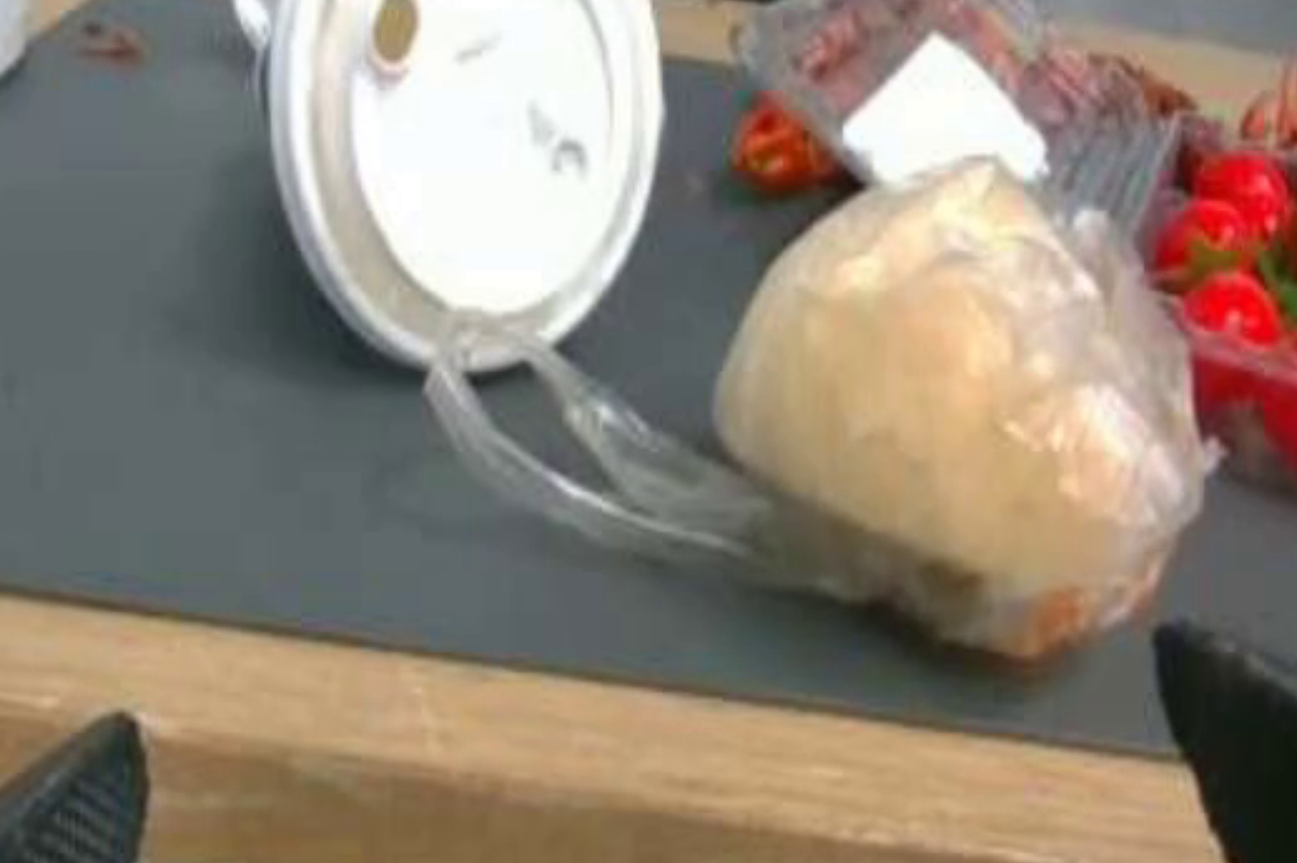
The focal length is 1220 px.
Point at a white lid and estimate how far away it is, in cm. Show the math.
Location: (462, 111)
Edge pixels: (272, 120), (657, 49)
Span in the image = √((657 - 272)² + (120 - 49)²) = 391 px
Physical span ≈ 8.8 cm
Depth = focal length · physical span / span in the image = 1220 · 8.8 / 391 = 27.5 cm
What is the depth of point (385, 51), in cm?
24.8
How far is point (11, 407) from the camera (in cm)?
25.2
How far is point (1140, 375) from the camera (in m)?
0.205
